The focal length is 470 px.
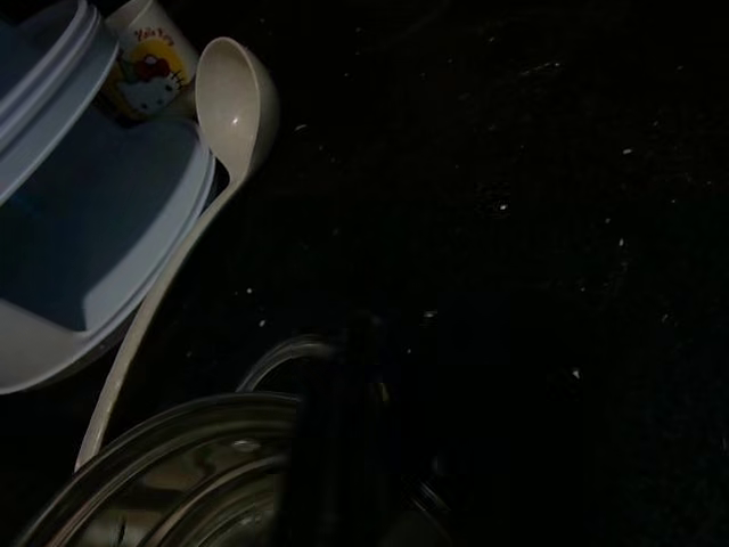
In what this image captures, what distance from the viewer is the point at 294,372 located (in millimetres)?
178

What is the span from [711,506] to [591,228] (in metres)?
0.098

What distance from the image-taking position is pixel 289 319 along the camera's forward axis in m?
0.228

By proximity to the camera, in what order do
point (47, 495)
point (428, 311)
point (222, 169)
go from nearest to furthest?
1. point (428, 311)
2. point (47, 495)
3. point (222, 169)

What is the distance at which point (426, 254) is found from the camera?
0.211 m

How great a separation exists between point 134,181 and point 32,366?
0.147m

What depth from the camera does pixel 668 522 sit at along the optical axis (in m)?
0.125

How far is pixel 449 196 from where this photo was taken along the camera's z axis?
22.3 cm

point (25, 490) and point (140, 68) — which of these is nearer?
point (25, 490)

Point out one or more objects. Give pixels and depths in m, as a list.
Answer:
- pale blue tub (80,228): 0.328 m
- white plastic ladle (232,108): 0.302 m

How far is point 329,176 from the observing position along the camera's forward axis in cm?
27.3

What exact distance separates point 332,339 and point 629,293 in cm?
11.6

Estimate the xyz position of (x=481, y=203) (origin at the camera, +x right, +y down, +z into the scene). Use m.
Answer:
(0.051, -0.028, 0.212)

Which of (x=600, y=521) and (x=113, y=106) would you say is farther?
(x=113, y=106)

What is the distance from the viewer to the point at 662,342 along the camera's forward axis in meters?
0.149

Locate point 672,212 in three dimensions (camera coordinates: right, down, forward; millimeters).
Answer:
(111, -19, 169)

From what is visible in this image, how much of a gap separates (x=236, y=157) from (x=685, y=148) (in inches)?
9.72

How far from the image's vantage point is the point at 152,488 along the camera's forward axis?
145mm
